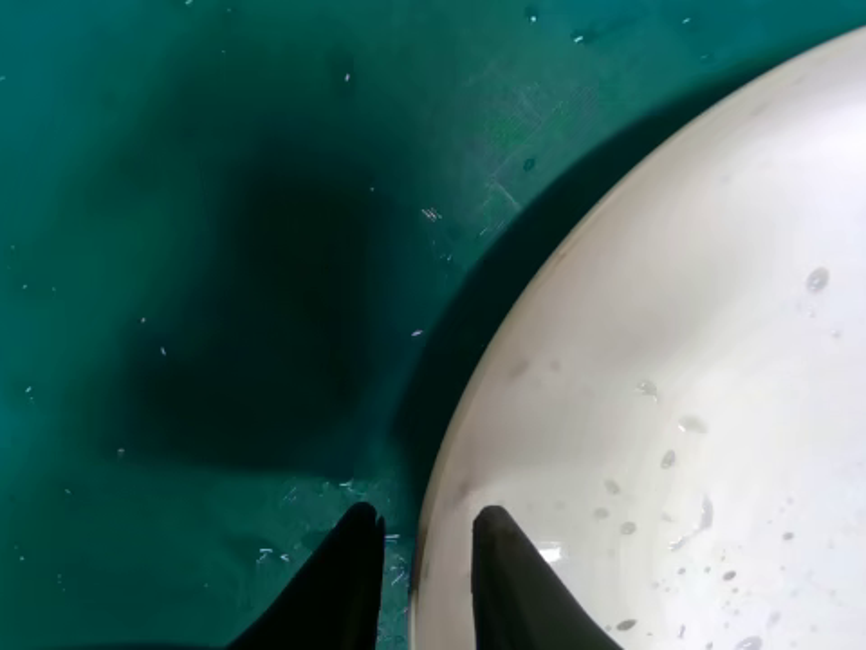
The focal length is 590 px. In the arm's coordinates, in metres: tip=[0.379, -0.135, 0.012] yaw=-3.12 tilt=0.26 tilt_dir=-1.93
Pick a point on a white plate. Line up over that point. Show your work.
White plate: at (825, 371)
Where the gripper would land: (415, 493)
Error right in the image ≈ 0.078 m
Error up in the image ≈ 0.021 m
Image right, in the arm's axes = (cos(yaw), sin(yaw)) = (cos(-3.12), sin(-3.12)) = (-1.000, -0.022)
Image up, in the arm's axes = (-sin(yaw), cos(yaw)) = (0.022, -1.000)
Move = error right × image right + error up × image up = 0.078 × (-1.000, -0.022) + 0.021 × (0.022, -1.000) = (-0.078, -0.023) m
New position = tip + move = (0.379, -0.135) + (-0.078, -0.023) = (0.301, -0.158) m
Distance to move = √((-0.078)² + (-0.023)²) = 0.081 m
Lined up to begin with (within 0.02 m)? 0.081 ≥ 0.02, so no
